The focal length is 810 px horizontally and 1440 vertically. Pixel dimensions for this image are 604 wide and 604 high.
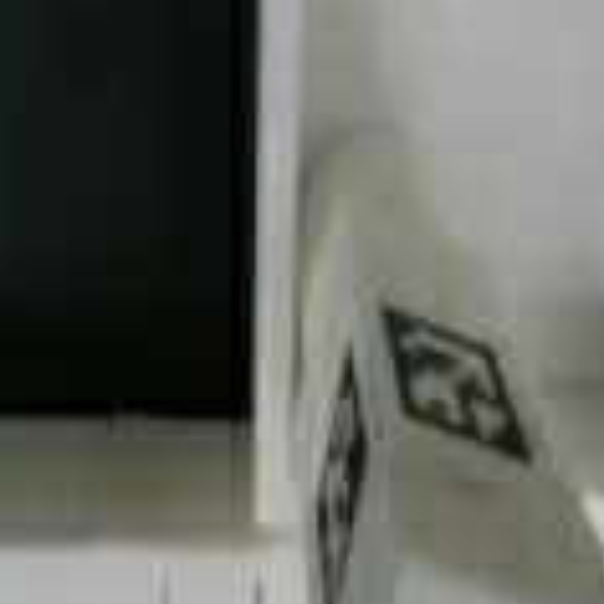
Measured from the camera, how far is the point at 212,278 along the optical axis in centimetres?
18.6

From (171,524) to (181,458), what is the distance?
0.012 m

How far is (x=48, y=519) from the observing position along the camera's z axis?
0.175m

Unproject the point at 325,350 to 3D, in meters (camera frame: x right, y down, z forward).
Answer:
(0.004, 0.005, 0.147)

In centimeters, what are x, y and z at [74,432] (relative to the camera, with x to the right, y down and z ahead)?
(-5.4, 1.7, 18.9)

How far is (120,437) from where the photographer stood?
0.189m

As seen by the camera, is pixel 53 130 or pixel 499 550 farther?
pixel 53 130

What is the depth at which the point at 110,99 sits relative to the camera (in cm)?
17.4

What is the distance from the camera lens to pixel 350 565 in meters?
0.117

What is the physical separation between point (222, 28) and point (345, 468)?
0.232ft

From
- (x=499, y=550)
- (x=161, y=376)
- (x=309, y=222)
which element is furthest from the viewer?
(x=161, y=376)

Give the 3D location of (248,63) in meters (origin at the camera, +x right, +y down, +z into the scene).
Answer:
(-0.012, -0.029, 0.174)

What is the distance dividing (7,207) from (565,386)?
5.24 inches

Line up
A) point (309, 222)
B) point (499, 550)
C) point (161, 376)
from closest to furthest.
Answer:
point (499, 550), point (309, 222), point (161, 376)

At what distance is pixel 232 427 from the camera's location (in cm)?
19.2

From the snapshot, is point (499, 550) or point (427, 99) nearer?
point (499, 550)

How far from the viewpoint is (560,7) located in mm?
174

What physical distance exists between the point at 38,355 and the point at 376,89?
0.281 feet

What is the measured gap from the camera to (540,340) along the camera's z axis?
0.194 metres

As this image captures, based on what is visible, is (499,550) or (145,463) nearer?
(499,550)

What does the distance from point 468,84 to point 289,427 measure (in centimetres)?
5.7

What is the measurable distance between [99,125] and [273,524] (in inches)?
2.44

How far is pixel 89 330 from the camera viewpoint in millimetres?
187
